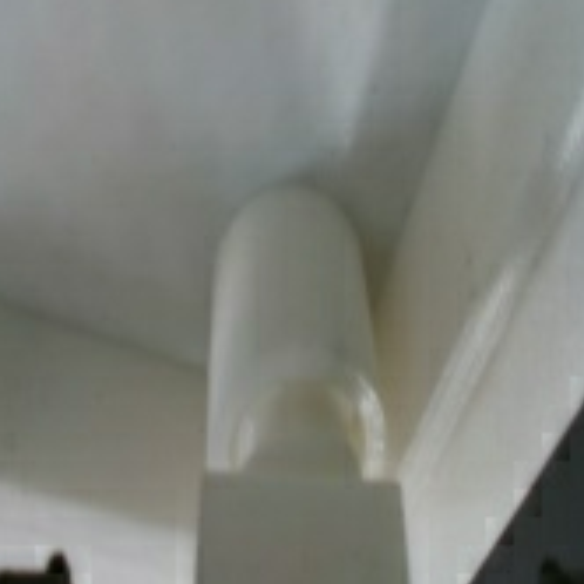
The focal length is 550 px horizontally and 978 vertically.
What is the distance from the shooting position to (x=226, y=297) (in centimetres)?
10.4

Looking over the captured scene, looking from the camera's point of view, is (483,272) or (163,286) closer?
(483,272)

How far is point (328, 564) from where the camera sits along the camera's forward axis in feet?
0.262

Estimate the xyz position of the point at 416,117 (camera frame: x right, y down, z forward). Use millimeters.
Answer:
(23, -18, 106)

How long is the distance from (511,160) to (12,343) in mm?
96

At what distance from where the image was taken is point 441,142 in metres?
0.106

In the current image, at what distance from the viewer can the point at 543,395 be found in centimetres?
10.0

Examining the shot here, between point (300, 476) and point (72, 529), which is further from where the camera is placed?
point (72, 529)

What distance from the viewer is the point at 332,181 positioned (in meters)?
0.110

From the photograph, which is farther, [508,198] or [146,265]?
[146,265]

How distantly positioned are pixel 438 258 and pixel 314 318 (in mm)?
24

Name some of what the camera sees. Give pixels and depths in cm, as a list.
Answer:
- leg (297, 385): 9.2 cm
- tabletop (79, 138): 10.3 cm

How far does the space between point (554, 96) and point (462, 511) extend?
0.170 feet

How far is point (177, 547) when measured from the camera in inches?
4.36

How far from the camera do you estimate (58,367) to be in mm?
114

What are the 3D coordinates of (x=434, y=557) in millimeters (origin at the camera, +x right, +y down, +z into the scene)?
(30, 32, 118)

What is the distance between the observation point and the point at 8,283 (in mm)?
114
